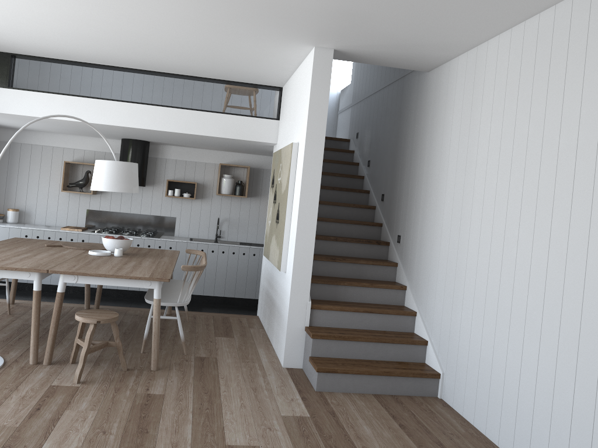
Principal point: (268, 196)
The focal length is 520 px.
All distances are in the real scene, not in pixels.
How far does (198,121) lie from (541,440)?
463 centimetres

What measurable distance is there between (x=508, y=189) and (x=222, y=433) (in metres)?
2.46

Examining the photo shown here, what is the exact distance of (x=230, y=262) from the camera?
7.57 m

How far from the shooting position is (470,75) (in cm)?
420

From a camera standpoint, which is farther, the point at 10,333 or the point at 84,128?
the point at 84,128

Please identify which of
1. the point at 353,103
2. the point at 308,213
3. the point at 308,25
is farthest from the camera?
the point at 353,103

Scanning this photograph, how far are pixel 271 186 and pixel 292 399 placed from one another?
8.84ft

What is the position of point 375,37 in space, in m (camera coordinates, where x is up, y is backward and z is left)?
(1.28, -4.15, -0.85)

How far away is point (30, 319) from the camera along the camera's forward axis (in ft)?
17.3

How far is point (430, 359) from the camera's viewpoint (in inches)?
171

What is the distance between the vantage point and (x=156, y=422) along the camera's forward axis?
3238mm

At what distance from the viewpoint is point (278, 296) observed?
511 cm

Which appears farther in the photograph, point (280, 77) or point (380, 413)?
point (280, 77)

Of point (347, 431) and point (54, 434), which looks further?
point (347, 431)

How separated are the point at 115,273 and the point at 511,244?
2.95 m

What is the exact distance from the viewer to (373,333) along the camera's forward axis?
178 inches

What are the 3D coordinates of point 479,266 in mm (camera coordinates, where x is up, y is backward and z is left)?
(-518, -3785, -1546)

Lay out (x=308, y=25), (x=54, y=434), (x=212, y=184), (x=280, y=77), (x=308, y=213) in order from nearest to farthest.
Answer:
(x=54, y=434), (x=308, y=25), (x=308, y=213), (x=280, y=77), (x=212, y=184)

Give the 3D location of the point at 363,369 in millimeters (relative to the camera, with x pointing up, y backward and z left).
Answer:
(-1371, -4082, -750)

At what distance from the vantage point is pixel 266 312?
580 cm

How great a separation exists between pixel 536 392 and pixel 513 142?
161 cm

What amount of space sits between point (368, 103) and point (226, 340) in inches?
141

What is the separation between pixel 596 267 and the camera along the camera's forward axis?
2.69 m
